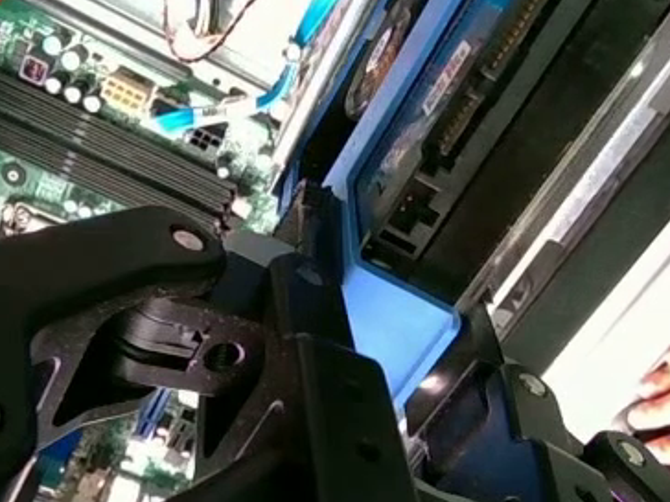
Is the camera more than 10 cm away from the spot at column 635, row 254? Answer yes or no. -> yes
Give the depth of the spot at column 659, row 453 relative to the camera. (in centimetres) Round it. -> approximately 43 cm
Not the pixel distance, the real one: how far is the spot at column 186, row 179 from the spot at column 299, row 57? (in centimetres) Round it. -> approximately 11 cm
How far is the spot at column 602, row 15 located from the spot at column 505, row 96? (in centimetres) Round it. -> approximately 2 cm
Is the distance from the camera to the spot at column 186, row 179 greater than the distance to the spot at column 521, row 149? Answer yes or no. -> yes
